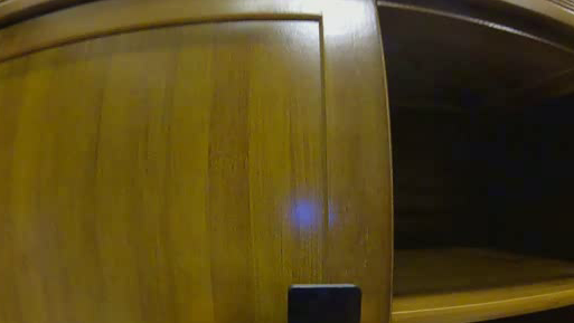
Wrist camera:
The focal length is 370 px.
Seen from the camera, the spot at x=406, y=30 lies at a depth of 240 millimetres.
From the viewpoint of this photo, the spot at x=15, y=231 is 157 millimetres away.
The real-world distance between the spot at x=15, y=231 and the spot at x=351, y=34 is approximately 223 millimetres.
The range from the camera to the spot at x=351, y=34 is 188 millimetres.
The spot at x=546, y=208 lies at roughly 329 millimetres from the camera.
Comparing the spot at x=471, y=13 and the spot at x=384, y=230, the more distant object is the spot at x=471, y=13.
